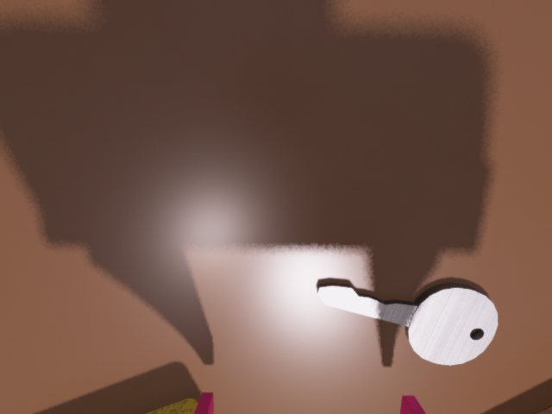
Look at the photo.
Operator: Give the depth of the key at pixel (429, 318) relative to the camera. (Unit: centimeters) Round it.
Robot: approx. 10 cm
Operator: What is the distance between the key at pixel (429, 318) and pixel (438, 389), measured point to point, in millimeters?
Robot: approx. 28 mm
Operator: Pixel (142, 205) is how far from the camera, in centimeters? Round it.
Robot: approx. 9 cm
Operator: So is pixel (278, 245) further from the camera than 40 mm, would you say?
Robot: yes
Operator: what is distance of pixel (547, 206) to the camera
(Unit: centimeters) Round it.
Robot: approx. 9 cm
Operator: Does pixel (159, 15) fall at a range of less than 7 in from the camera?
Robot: yes
